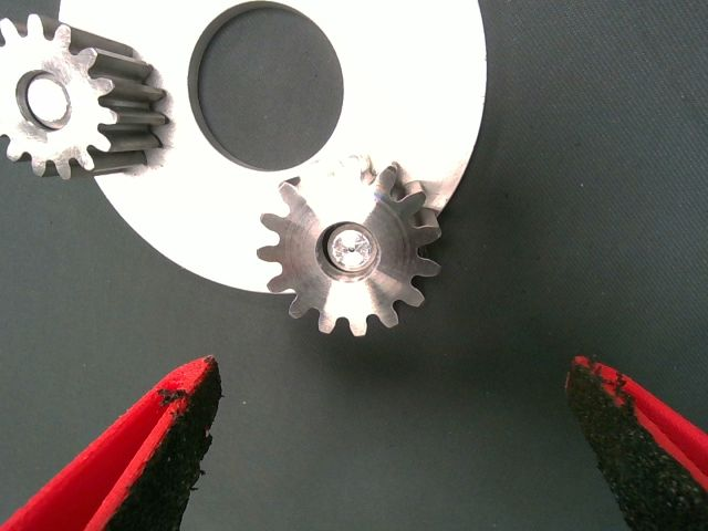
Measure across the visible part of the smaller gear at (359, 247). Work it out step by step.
Physical size: about 4.6 cm
Opposite edges: (281, 273), (435, 222)
Size in pixels = sqrt((435 - 281)^2 + (273 - 222)^2) = 162 px
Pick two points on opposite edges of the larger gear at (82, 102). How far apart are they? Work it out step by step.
Physical size: about 3.8 cm
Opposite edges: (82, 31), (82, 174)
Size in pixels = 174 - 31 = 143 px
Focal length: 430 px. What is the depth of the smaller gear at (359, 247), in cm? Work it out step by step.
Distance = focal length * physical size / size in pixels = 430 * 4.6 / 162 = 12.2 cm
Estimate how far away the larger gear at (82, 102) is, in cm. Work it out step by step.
Distance = focal length * physical size / size in pixels = 430 * 3.8 / 143 = 11.4 cm
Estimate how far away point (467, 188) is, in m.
0.14
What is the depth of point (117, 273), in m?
0.16
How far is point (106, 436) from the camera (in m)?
0.07
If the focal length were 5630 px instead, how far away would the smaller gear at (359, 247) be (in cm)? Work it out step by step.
Distance = focal length * physical size / size in pixels = 5630 * 4.6 / 162 = 159.9 cm
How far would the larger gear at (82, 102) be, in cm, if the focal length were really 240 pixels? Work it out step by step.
Distance = focal length * physical size / size in pixels = 240 * 3.8 / 143 = 6.4 cm
